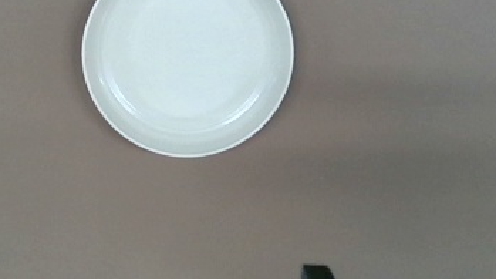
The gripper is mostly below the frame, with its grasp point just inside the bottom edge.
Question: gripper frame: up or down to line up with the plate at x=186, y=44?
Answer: up

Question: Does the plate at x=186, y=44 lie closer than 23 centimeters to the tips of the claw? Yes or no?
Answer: no

